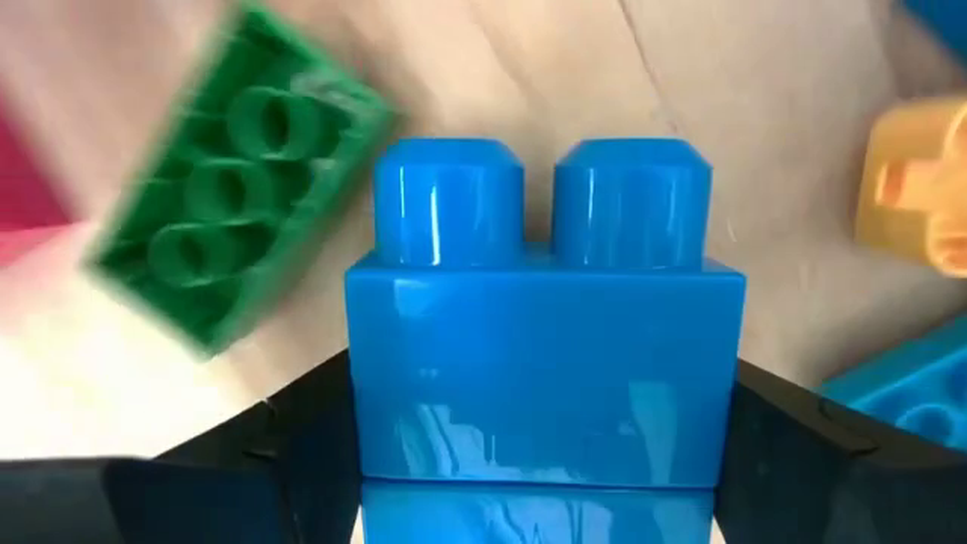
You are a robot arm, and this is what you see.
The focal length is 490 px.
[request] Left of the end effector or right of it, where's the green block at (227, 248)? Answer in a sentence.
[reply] Relative to the gripper, the green block at (227, 248) is on the left.
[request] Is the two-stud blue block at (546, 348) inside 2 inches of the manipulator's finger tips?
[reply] yep
